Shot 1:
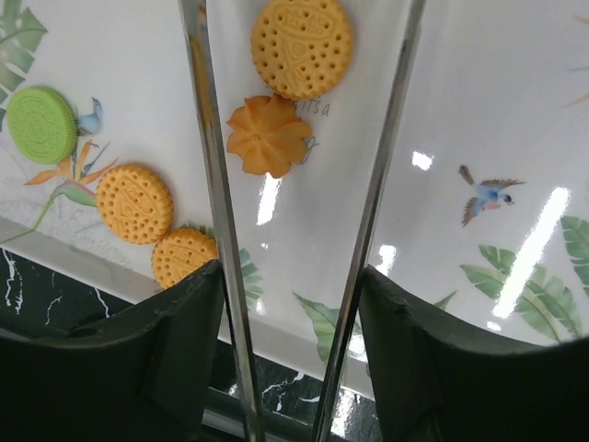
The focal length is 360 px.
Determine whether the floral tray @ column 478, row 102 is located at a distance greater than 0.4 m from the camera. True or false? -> false
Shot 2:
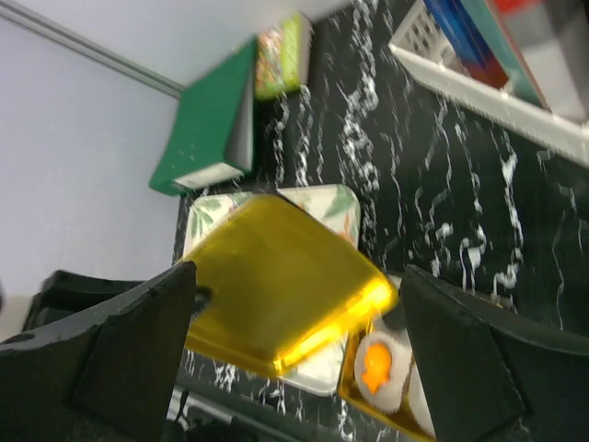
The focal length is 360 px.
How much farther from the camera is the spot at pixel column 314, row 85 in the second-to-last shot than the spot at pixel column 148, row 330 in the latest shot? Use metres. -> 0.063 m
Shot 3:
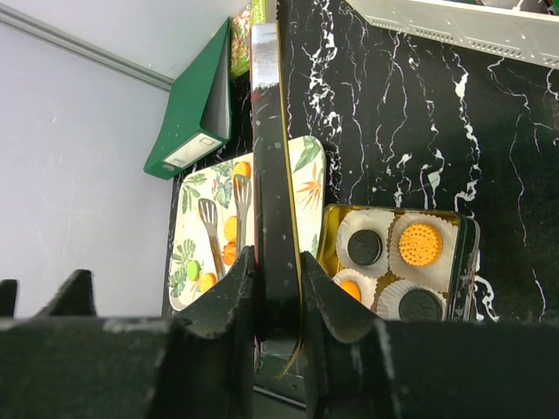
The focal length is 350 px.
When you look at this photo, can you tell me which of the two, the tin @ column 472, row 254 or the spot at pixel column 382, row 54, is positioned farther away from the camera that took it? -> the spot at pixel column 382, row 54
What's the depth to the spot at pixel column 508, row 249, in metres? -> 0.331 m
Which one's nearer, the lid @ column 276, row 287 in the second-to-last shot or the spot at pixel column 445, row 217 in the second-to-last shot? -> the lid @ column 276, row 287 in the second-to-last shot
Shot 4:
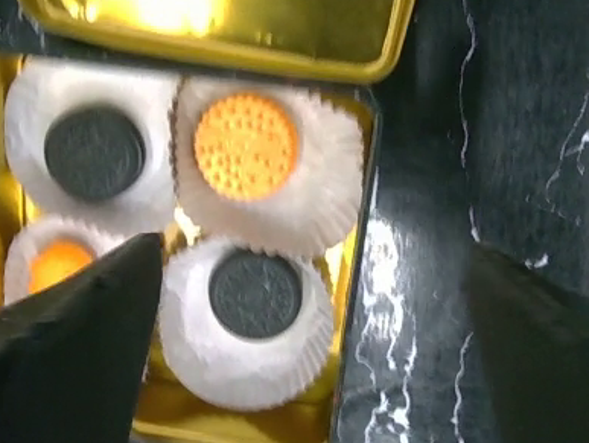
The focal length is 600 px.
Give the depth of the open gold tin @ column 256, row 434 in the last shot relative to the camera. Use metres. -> 0.288 m
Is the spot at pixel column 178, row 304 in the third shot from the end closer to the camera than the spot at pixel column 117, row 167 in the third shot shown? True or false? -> true
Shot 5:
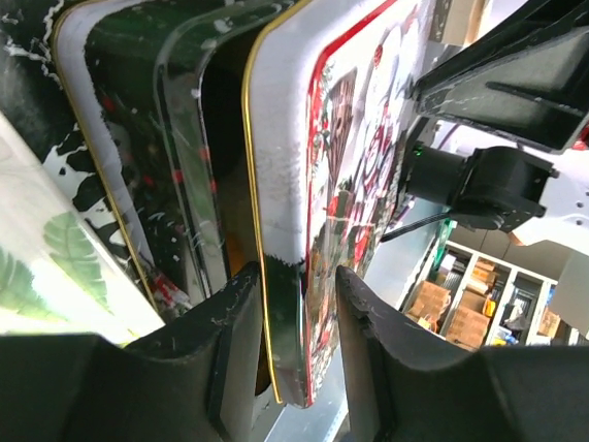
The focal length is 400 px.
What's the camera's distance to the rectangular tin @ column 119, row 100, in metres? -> 0.109 m
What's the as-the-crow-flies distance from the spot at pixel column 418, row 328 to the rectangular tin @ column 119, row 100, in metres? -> 0.095 m
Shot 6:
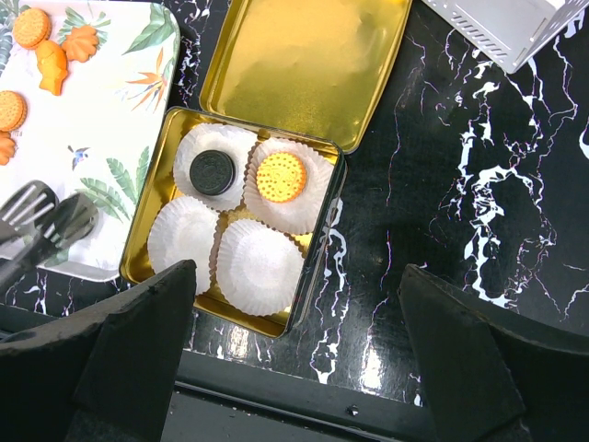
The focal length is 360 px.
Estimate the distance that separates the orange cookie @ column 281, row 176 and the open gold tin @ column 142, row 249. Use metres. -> 0.153 m
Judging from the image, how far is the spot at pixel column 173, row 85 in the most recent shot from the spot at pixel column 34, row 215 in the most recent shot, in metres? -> 0.207 m
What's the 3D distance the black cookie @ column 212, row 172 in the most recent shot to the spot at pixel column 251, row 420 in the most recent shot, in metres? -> 0.243 m
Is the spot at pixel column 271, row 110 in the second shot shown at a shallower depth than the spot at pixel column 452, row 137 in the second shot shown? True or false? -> false
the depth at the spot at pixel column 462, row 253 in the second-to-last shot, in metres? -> 3.768 m
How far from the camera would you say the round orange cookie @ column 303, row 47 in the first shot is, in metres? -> 0.163 m
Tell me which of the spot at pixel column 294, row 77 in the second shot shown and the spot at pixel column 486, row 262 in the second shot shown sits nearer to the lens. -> the spot at pixel column 486, row 262 in the second shot shown
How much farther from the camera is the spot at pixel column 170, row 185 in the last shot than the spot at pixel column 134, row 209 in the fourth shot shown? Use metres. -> 0.081 m
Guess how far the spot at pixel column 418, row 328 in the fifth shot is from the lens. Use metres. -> 0.085 m
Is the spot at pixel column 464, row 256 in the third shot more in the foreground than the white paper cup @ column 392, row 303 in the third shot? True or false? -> true
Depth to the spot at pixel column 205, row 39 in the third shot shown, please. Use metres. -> 0.830 m
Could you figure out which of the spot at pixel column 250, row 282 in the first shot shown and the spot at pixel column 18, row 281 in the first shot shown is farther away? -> the spot at pixel column 18, row 281 in the first shot shown
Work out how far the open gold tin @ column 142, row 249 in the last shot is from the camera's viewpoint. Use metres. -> 0.352 m
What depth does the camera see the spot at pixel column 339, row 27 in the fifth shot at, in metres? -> 0.098 m
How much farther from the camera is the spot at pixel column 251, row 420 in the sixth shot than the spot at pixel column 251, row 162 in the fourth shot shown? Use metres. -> 0.074 m
